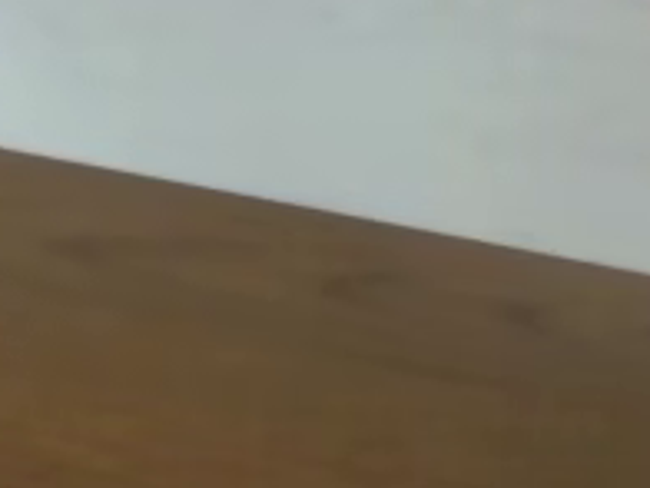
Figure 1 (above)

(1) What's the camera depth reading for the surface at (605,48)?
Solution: 586 mm
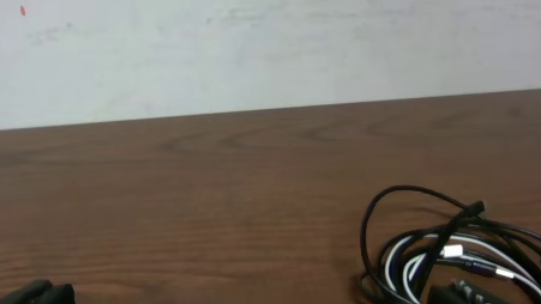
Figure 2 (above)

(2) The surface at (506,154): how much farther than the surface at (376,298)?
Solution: 209 mm
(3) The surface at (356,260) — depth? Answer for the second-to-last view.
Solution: 577 mm
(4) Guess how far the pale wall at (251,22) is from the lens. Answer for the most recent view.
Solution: 564 mm
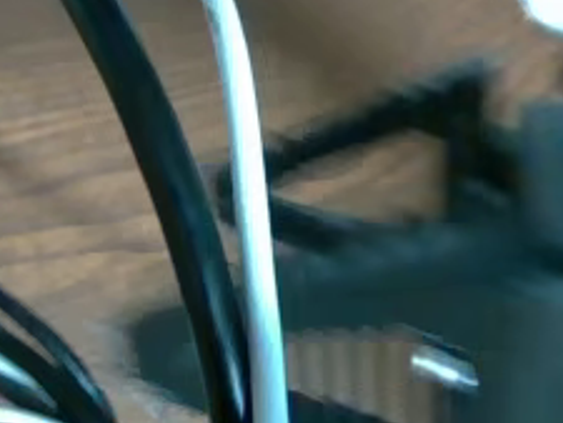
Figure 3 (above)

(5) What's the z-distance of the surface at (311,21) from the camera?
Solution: 522 mm
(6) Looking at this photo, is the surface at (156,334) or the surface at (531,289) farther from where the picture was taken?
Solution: The surface at (156,334)
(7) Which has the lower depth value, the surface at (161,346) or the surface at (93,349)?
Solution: The surface at (161,346)
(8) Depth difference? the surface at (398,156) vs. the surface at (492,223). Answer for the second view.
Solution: 143 mm
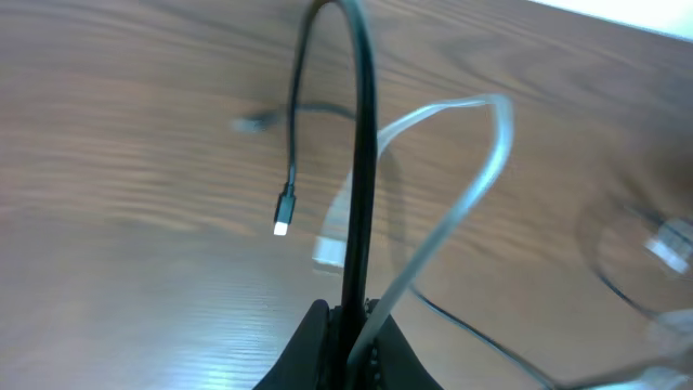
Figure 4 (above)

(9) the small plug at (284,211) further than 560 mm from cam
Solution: No
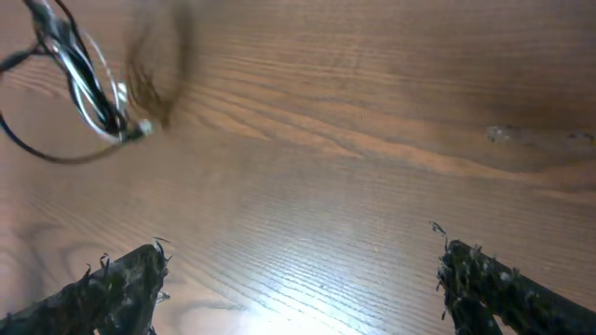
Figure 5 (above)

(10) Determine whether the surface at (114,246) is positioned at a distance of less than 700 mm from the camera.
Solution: Yes
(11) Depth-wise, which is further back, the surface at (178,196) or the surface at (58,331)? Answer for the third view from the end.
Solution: The surface at (58,331)
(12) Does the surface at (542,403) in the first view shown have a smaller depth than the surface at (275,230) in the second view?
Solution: No
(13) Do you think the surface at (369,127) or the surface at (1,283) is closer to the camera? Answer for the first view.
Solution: The surface at (1,283)
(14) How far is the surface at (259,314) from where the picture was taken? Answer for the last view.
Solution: 309 mm
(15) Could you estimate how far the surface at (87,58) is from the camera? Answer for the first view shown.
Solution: 601 mm
